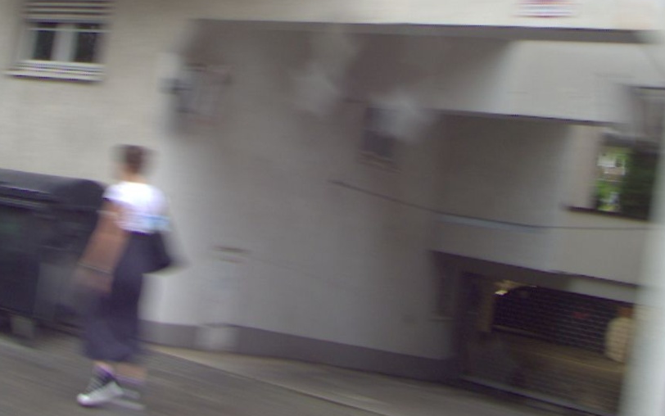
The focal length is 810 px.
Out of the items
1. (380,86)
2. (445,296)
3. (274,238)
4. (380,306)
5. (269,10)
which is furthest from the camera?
(445,296)

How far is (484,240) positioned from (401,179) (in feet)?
7.50

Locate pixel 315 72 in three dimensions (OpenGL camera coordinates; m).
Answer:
(-0.22, 1.68, -10.42)

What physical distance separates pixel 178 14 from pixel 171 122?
1010 mm

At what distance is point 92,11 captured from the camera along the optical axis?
8172 mm

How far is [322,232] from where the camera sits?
11.1m

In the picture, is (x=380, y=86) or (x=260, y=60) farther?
(x=380, y=86)

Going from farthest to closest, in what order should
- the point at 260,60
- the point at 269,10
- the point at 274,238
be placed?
the point at 274,238, the point at 260,60, the point at 269,10

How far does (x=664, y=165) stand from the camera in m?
6.11

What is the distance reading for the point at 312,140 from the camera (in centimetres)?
1055

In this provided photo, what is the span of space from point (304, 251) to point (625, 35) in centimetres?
562

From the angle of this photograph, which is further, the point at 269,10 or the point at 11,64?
the point at 11,64

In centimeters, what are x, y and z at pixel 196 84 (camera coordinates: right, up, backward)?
(-139, 121, -816)

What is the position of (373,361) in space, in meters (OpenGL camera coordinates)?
(0.66, -2.43, -13.47)

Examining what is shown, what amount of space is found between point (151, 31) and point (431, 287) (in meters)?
9.11

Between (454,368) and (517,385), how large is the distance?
1.31 metres

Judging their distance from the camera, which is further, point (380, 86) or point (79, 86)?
point (380, 86)

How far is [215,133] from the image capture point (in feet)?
28.2

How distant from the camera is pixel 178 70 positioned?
7.85 metres

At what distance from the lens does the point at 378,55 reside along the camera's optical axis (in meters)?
11.0

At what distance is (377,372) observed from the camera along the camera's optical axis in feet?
44.5

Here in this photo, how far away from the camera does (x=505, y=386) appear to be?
17.0 m

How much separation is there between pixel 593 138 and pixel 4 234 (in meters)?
11.9
